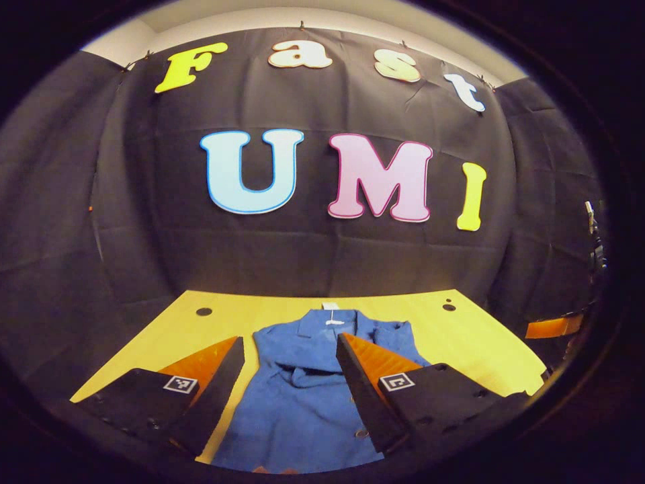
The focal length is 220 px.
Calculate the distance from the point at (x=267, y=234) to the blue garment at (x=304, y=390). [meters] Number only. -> 0.542
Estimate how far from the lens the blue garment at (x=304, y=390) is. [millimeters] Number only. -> 320
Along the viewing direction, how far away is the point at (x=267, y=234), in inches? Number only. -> 27.5
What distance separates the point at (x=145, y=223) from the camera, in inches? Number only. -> 24.7
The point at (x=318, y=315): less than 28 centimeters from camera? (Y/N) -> N
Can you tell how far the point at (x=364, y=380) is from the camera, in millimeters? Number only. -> 84
